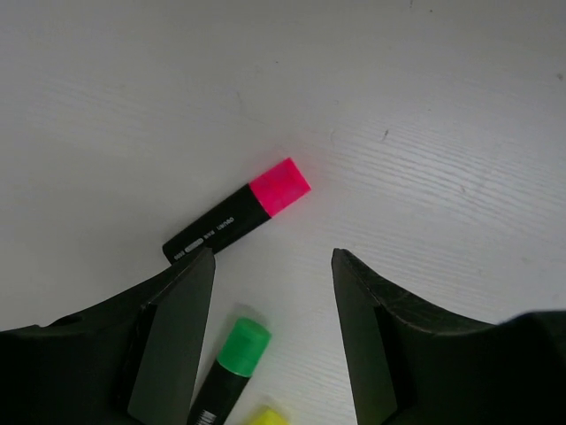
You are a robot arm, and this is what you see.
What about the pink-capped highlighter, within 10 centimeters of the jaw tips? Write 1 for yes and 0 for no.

1

